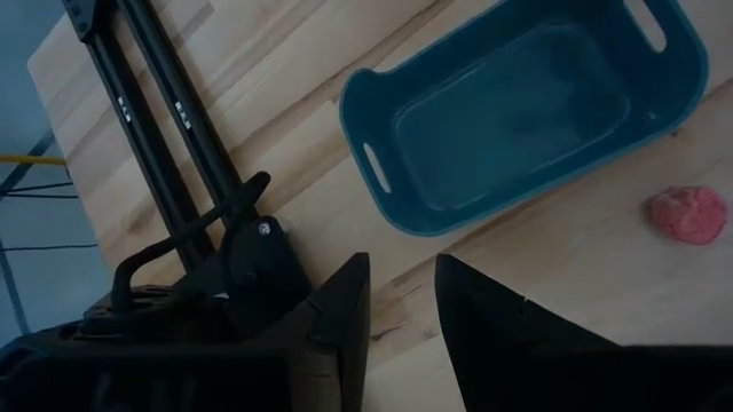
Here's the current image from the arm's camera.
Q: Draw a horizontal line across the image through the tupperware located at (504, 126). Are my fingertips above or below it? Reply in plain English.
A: The fingertips appear below the tupperware located at (504, 126) in the image.
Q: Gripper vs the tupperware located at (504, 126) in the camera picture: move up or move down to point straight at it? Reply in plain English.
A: Up, as the camera sees it.
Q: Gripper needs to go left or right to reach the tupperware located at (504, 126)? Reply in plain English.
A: Going by the photo, right.
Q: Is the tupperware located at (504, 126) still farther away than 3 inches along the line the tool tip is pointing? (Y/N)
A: Y.
